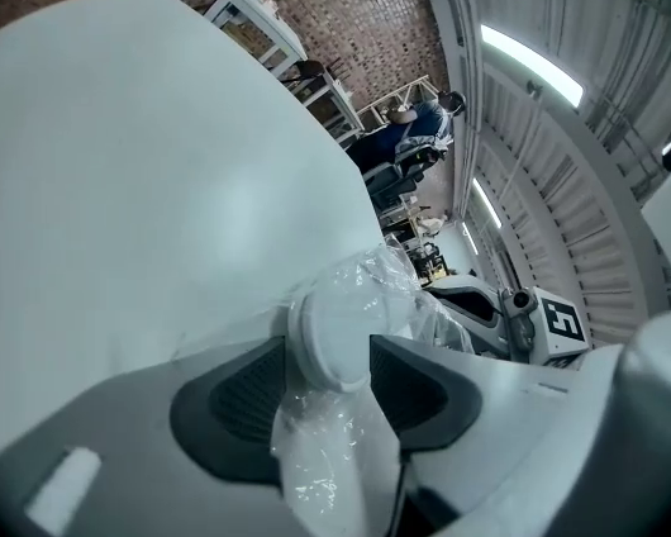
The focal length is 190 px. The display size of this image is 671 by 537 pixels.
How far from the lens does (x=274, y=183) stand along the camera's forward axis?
175 mm

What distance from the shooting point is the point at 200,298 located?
3.66 inches

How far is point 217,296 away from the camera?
0.335ft

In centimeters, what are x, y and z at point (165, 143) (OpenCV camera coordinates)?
(-11.1, -7.8, 8.2)

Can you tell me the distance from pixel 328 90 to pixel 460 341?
2585 millimetres

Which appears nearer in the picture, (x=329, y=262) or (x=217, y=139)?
(x=217, y=139)

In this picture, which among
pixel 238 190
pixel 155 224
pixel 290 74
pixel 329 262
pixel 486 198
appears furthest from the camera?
pixel 486 198

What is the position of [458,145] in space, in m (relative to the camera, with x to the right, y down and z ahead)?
(2.787, -2.669, 3.327)

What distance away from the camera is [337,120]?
7.891 feet

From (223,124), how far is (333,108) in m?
3.007

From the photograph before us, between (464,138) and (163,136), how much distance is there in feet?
16.471

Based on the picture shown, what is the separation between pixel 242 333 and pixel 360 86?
10.479ft

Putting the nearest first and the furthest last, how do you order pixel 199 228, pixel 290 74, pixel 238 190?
pixel 199 228 → pixel 238 190 → pixel 290 74

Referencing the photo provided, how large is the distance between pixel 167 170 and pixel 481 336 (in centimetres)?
27.0

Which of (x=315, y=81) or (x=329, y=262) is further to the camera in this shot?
(x=315, y=81)

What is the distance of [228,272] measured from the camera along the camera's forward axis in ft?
0.370

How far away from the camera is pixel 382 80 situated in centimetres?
192.7

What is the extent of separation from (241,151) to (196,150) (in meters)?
0.047

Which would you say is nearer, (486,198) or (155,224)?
(155,224)

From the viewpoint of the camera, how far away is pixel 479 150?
3309 millimetres

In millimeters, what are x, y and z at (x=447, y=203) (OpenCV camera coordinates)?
(3516, -1967, 5290)

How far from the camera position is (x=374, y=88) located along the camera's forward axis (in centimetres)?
202.8

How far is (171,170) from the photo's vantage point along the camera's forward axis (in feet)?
0.285
